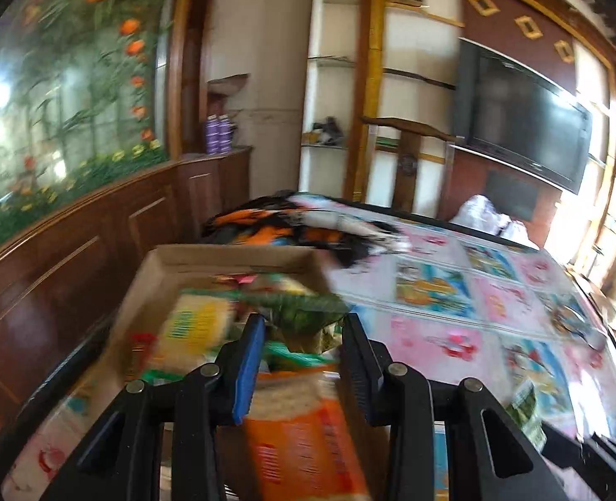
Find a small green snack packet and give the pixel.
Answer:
[309, 306]

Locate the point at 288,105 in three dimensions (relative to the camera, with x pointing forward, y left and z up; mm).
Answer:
(1419, 117, 909)

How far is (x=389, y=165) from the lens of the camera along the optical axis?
1.406m

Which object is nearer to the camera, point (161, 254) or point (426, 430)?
point (426, 430)

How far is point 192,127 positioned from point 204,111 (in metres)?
0.125

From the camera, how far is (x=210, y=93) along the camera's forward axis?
3.950ft

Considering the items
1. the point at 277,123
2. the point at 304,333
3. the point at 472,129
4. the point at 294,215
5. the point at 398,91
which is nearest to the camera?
the point at 304,333

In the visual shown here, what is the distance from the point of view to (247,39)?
4.050 ft

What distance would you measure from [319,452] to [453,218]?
65.45 inches

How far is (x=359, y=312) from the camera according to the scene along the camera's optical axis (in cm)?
29.1

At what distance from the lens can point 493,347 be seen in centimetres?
23.6

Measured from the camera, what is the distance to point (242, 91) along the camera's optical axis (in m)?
1.420

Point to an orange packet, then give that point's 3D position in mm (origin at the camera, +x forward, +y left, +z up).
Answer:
[305,444], at (117, 1, -111)

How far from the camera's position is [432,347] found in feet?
0.797

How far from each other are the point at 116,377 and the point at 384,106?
158.4 cm

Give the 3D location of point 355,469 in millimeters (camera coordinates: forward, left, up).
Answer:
(106, -28, -125)

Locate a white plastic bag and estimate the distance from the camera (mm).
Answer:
(484,214), 1238 mm

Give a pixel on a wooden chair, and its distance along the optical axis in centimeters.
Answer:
[409,160], 99.3 centimeters

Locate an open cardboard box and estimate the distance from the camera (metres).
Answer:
(221, 256), 0.298 metres

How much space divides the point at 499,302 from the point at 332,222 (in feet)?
0.996

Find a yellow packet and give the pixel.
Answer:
(196, 327)

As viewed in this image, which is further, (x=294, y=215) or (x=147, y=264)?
(x=294, y=215)

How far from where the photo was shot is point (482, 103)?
3.311ft
